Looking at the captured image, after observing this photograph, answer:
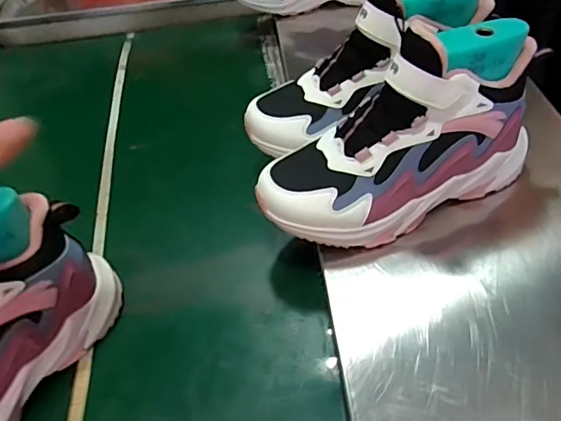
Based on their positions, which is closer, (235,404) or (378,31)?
(235,404)

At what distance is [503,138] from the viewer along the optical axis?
41.6 cm

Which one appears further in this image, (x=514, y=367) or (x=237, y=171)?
(x=237, y=171)

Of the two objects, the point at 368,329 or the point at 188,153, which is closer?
the point at 368,329

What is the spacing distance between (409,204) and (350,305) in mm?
103

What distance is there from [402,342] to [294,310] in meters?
0.107

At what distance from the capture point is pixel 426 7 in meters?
0.429

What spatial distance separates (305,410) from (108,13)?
0.769 m

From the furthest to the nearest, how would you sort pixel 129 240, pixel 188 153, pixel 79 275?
pixel 188 153, pixel 129 240, pixel 79 275

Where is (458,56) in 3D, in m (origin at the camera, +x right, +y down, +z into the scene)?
(0.139, -0.121, 0.368)

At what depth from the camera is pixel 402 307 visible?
385 millimetres

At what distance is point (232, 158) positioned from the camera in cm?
58.6

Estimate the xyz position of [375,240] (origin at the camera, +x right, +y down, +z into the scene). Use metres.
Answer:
(0.084, 0.026, 0.421)

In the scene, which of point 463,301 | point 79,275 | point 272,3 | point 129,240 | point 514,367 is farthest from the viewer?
point 272,3

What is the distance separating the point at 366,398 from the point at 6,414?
0.277m

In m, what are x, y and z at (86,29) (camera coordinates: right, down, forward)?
(-0.327, -0.307, 0.864)

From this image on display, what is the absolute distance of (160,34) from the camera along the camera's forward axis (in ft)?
2.723

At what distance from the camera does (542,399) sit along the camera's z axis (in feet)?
1.040

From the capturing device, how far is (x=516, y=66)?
1.279 feet

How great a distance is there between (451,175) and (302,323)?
0.607 ft

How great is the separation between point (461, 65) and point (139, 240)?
363 mm

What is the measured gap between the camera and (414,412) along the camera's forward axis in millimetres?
323

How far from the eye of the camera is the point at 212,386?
0.409m
